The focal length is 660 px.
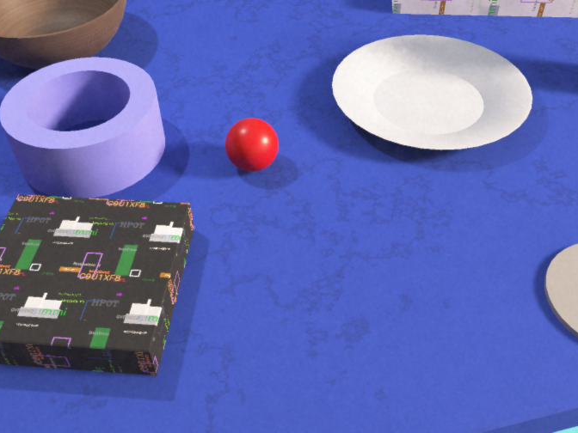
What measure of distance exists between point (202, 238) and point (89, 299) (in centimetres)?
9.5

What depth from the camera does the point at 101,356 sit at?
1.209ft

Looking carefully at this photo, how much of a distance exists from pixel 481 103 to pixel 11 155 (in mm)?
383

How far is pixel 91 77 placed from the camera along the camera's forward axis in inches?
20.40

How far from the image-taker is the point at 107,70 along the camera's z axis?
0.513 meters

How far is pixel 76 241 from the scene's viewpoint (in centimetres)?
41.7

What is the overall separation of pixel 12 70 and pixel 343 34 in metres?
0.311

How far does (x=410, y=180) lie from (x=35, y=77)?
29.8 cm

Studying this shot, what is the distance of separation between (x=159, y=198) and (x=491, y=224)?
0.237 m

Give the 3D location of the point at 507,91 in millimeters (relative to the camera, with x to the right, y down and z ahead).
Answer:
(180, -103, 546)

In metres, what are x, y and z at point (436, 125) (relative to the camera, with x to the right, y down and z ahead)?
(0.118, -0.073, 0.530)

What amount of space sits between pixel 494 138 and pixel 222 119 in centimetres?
21.6

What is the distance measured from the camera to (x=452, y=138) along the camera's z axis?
0.506 m

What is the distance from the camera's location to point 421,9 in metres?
0.656

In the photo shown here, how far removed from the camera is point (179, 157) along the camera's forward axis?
51.3cm

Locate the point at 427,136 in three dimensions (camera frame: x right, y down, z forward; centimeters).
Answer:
(10.8, -6.3, 51.4)

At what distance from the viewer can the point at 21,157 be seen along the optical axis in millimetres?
469

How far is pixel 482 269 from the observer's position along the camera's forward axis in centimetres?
43.1
